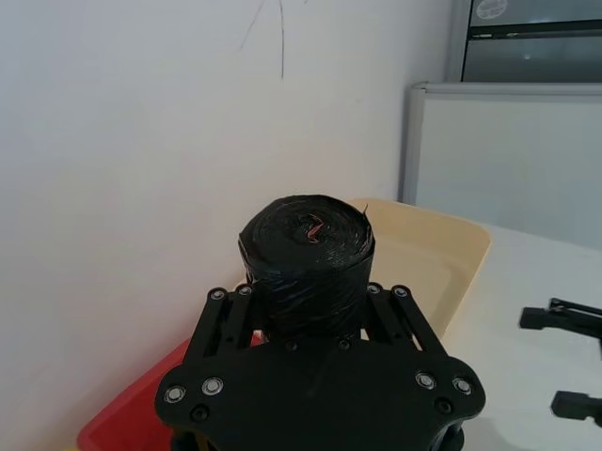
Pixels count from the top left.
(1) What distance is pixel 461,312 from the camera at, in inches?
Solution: 20.2 in
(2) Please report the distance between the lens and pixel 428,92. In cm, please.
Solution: 80.3 cm
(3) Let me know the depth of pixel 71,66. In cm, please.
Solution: 29.4 cm
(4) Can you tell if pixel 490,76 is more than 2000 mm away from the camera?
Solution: no
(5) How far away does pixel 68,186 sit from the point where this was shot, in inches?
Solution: 12.4 in
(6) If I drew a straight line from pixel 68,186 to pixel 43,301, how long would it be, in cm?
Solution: 10.3 cm
